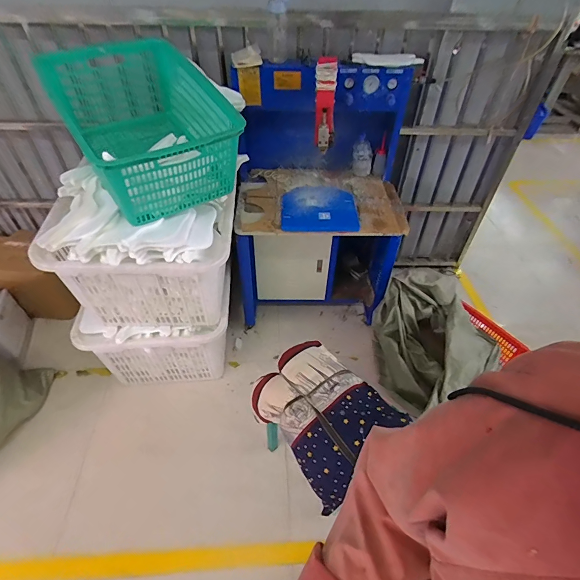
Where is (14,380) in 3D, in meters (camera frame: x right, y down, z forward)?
(-1.092, 0.358, 1.406)

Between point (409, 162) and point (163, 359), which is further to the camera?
point (409, 162)

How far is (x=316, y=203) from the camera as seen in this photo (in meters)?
1.42

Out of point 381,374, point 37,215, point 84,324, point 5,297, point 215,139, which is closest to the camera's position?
point 215,139

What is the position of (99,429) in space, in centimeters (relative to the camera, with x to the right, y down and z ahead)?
(-81.4, 59.7, 151.1)

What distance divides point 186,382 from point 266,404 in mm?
628

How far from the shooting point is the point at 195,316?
126.5cm

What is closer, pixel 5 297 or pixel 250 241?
pixel 250 241

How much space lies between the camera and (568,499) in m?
0.19

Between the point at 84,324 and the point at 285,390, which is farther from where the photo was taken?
the point at 84,324

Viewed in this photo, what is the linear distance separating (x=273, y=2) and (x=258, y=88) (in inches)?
10.81

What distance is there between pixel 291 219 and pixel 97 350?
0.85 metres

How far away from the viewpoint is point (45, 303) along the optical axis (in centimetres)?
173.9

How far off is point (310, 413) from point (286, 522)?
1.716 ft

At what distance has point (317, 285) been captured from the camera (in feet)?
5.64

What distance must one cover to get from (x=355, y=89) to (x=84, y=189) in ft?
3.24

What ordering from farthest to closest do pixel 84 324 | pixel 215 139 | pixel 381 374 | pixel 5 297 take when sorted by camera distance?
1. pixel 5 297
2. pixel 381 374
3. pixel 84 324
4. pixel 215 139

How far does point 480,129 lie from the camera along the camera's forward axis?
1.48 metres

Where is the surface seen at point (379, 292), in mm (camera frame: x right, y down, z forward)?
(454, 14, 1795)

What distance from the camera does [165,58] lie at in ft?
3.75

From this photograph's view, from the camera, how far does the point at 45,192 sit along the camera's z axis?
173.8 cm

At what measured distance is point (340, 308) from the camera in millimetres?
1809

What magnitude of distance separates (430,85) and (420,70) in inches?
3.21
